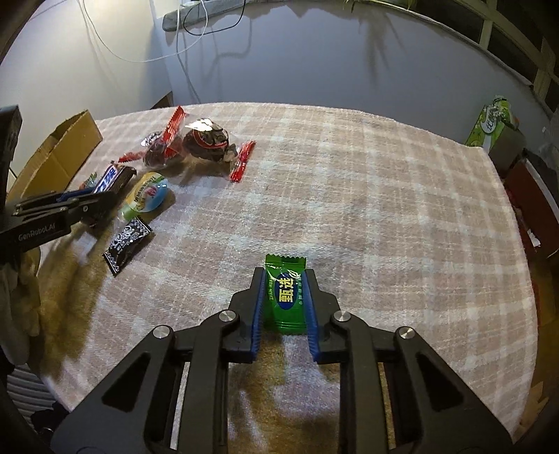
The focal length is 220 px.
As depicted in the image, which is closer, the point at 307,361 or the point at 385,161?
the point at 307,361

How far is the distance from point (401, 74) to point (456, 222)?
565mm

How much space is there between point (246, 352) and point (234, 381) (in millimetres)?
56

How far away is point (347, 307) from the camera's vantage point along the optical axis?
0.384 feet

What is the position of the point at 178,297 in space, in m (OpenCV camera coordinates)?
(-0.067, 0.050, 0.123)

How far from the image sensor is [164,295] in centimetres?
12.3

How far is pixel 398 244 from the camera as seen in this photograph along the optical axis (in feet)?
0.456

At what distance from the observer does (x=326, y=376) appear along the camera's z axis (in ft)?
0.310

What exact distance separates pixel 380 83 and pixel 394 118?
5.21 inches

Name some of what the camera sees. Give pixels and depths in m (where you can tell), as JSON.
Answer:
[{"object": "small green candy packet", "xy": [285, 295], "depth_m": 0.112}, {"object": "checked tablecloth", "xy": [384, 216], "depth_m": 0.153}, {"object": "green tissue box", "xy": [491, 124]}]

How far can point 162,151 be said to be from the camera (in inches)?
6.48

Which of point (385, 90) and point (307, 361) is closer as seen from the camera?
point (307, 361)

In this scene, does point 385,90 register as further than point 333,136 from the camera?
Yes

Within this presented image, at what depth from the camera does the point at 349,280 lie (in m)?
0.127

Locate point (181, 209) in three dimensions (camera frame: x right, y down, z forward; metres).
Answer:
(-0.082, -0.010, 0.164)

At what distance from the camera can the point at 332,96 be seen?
584mm

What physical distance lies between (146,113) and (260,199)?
11.28 inches

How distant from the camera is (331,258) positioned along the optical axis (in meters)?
0.136
